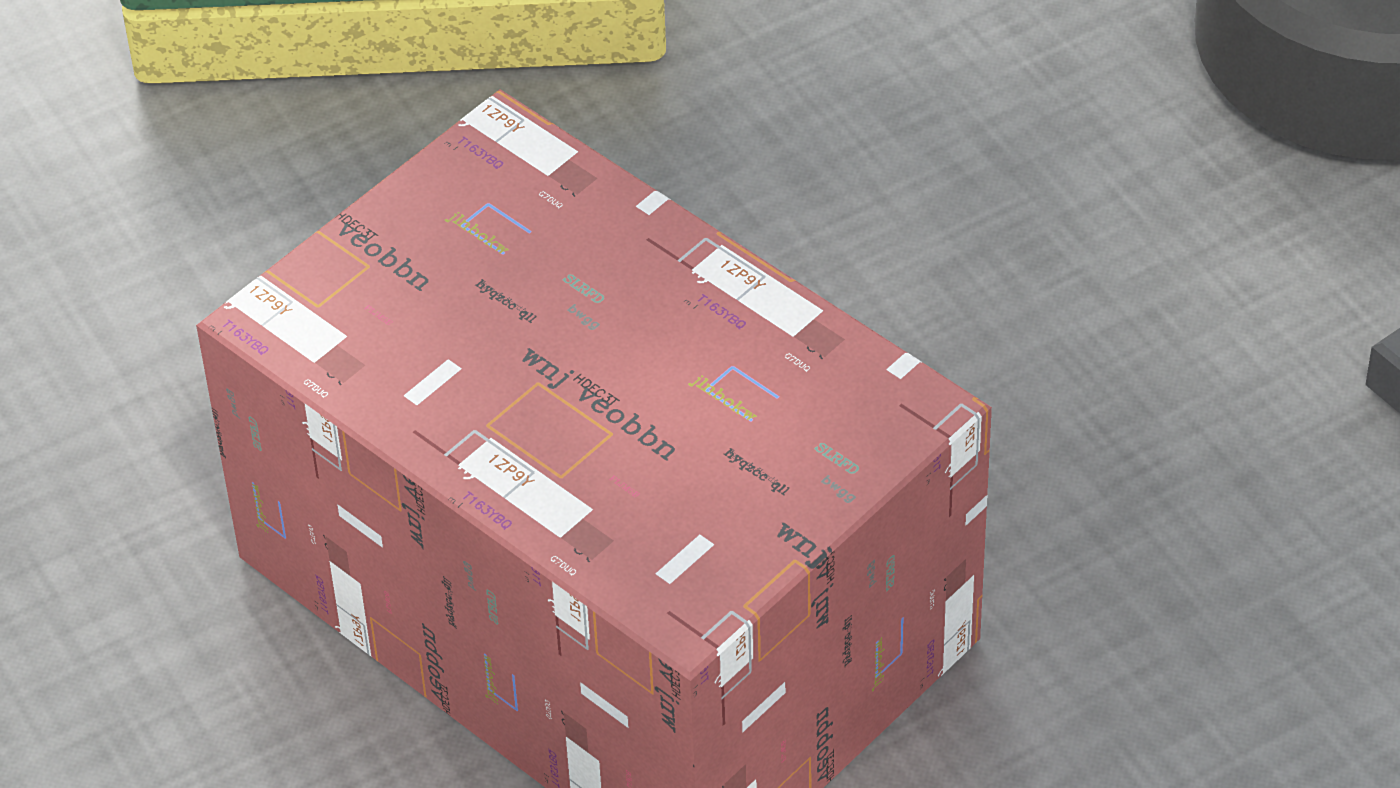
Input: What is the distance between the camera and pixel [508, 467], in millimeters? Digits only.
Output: 652
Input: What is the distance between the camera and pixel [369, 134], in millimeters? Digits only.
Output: 796
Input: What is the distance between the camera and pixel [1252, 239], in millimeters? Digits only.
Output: 771
